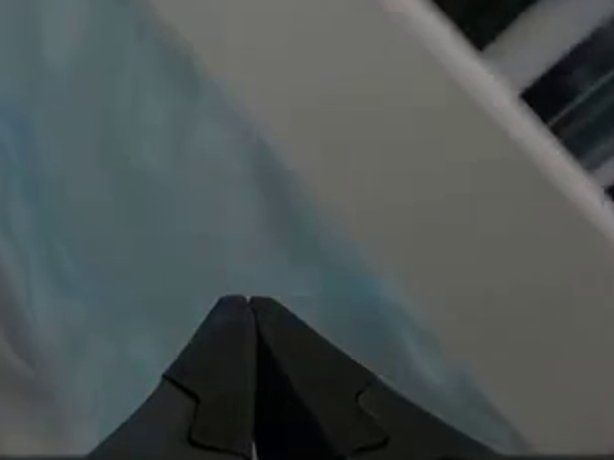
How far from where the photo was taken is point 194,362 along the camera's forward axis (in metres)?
0.078

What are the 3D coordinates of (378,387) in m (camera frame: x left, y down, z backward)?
(-0.008, 0.018, -0.075)

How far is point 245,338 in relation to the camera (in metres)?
0.087

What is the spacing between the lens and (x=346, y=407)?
0.227 feet

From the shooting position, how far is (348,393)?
2.85 inches

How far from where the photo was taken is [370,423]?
0.066 metres

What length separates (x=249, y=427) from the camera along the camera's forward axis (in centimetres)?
6.4

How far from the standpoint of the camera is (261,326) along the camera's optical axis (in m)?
0.092

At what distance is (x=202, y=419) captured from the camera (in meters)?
0.064

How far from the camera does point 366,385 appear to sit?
0.075 m
